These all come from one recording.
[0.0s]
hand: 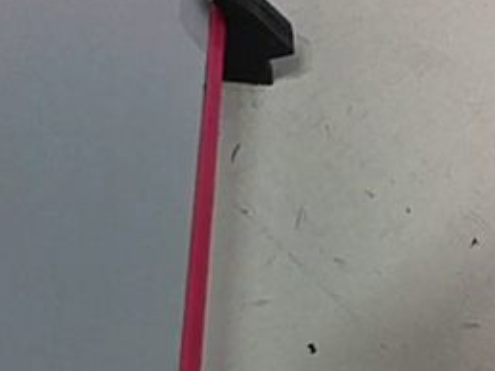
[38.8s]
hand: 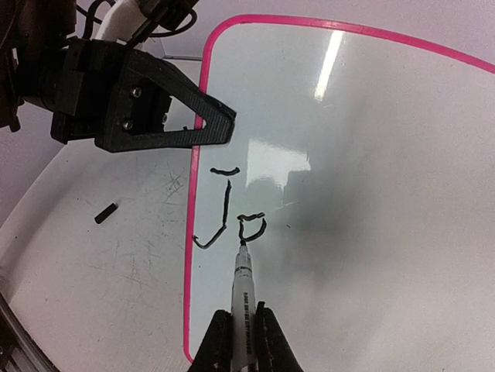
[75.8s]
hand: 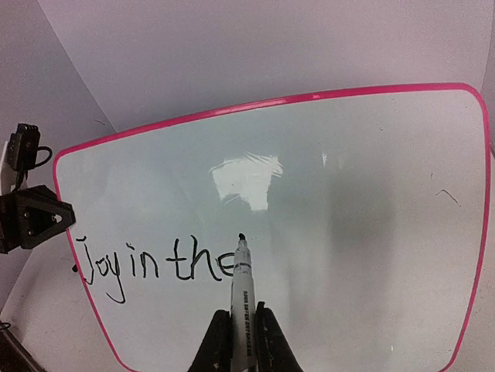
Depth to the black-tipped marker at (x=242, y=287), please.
Roughly 0.106 m.
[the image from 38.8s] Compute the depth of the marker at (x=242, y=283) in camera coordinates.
Roughly 0.107 m.
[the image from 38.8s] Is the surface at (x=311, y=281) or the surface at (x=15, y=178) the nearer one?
The surface at (x=311, y=281).
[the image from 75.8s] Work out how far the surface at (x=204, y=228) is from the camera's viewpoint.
Roughly 0.222 m.
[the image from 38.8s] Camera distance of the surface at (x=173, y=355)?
Roughly 0.264 m.
